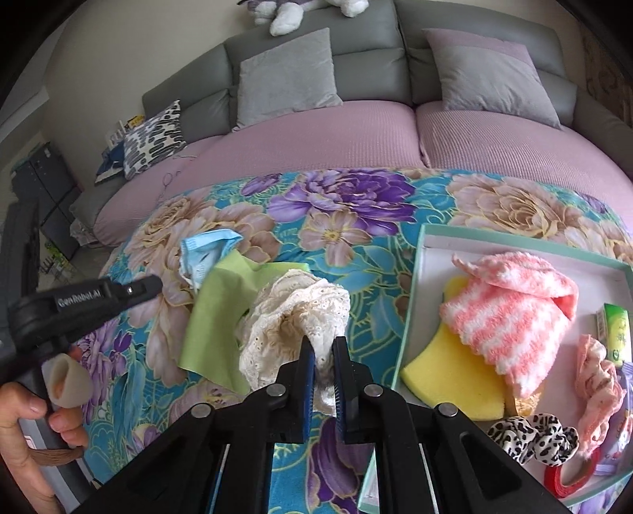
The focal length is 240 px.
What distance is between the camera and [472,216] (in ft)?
0.78

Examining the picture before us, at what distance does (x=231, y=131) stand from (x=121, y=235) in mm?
660

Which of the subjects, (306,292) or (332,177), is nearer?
(306,292)

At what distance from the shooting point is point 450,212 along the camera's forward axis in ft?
0.82

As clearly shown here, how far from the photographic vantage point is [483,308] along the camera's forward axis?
0.436 ft

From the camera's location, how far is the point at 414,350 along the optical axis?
17.0cm

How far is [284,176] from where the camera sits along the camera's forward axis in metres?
0.39

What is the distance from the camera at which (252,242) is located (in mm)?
300

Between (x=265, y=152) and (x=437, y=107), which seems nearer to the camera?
(x=265, y=152)

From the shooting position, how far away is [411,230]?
24.8 centimetres

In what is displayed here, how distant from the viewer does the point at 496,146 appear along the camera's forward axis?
0.33 meters

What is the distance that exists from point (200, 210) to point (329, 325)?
0.39 m

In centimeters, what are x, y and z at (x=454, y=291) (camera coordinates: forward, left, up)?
(15.8, -9.7, -0.9)

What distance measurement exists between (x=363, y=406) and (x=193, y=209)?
45.6cm

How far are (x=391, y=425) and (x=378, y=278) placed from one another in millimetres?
172

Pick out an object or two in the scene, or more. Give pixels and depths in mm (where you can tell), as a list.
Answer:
- cream lace cloth [292, 320]
- yellow sponge [446, 376]: 128 mm
- pink-and-white striped fuzzy cloth [510, 316]: 122 mm
- floral blanket [356, 245]: 255 mm
- shallow teal-rimmed box [411, 316]: 169 mm
- leopard-print scrunchie [530, 433]

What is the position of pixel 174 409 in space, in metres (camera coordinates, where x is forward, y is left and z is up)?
(0.186, 0.147, -0.131)
